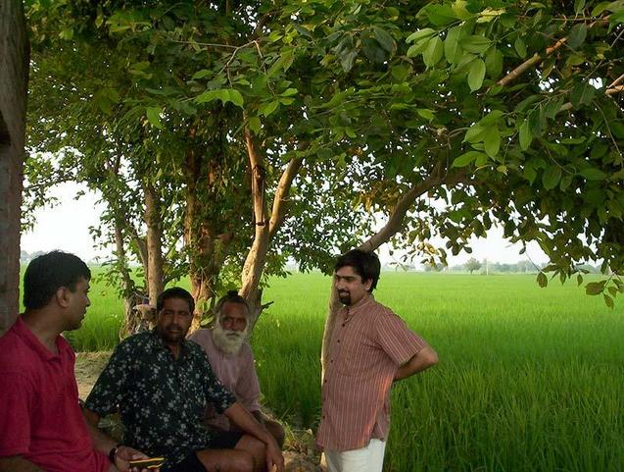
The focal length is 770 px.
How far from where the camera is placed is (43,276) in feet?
7.76

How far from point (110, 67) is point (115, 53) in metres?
0.38

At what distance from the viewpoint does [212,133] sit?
6195mm

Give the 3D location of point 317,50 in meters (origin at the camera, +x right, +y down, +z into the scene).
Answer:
(0.03, -0.85, 3.53)

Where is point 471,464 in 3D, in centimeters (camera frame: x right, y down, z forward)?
(114, 163, 548)

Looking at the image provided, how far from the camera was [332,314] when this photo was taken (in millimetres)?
5961

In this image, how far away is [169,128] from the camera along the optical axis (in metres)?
6.73

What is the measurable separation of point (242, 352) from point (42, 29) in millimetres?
2127

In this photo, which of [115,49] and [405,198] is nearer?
[115,49]

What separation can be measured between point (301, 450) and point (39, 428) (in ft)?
14.2

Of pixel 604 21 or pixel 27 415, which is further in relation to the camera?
pixel 604 21

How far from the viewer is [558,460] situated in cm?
571

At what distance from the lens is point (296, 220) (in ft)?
32.5

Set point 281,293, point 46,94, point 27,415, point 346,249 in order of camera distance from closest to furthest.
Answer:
point 27,415, point 46,94, point 346,249, point 281,293

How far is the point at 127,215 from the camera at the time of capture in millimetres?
9930

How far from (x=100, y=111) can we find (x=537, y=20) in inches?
198

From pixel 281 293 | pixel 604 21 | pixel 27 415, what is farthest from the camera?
pixel 281 293

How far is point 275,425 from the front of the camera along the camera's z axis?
4457mm

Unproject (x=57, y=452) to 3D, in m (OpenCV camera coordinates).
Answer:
(-0.81, 0.69, 2.43)

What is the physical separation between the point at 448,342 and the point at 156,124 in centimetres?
1030

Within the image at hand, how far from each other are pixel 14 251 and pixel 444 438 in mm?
4243

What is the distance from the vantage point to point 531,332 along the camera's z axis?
50.9 ft

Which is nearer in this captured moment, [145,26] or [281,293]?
[145,26]
